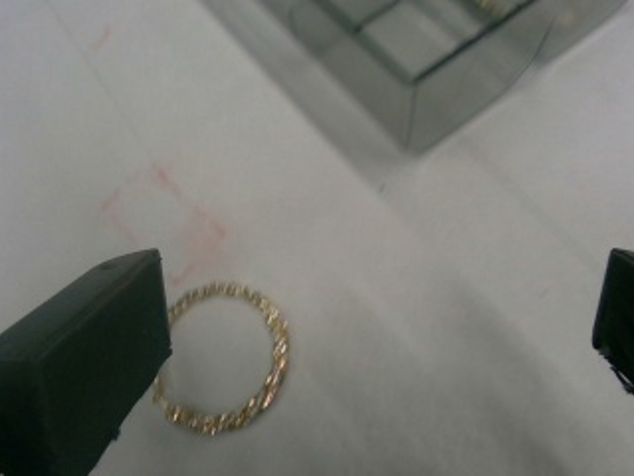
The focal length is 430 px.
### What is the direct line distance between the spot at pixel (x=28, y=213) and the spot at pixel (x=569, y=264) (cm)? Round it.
19

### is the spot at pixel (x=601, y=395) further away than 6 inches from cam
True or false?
false

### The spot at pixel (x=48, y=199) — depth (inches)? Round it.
6

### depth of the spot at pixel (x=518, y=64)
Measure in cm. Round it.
14

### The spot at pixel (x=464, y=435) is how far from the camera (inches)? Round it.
5

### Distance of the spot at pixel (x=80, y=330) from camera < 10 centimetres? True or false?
true

